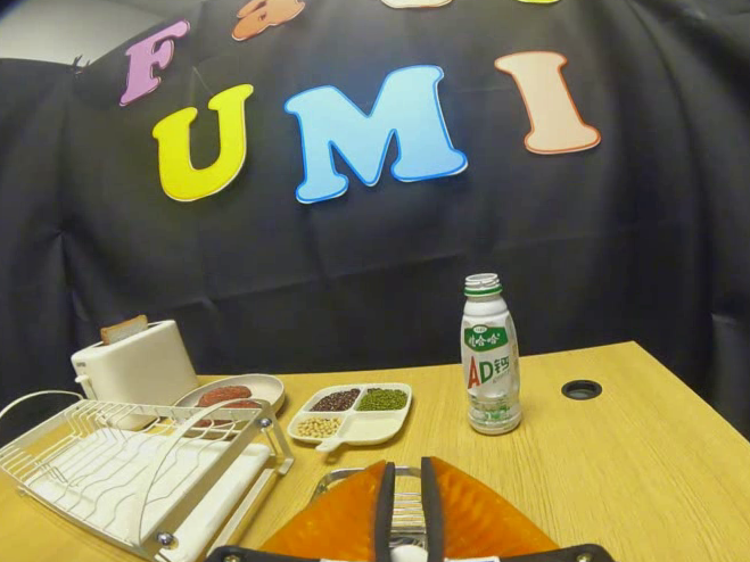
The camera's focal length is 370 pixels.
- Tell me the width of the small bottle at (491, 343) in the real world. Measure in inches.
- 2.4 inches.
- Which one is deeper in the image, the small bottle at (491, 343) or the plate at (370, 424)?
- The plate.
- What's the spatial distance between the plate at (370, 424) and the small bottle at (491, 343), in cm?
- 19.8 centimetres.
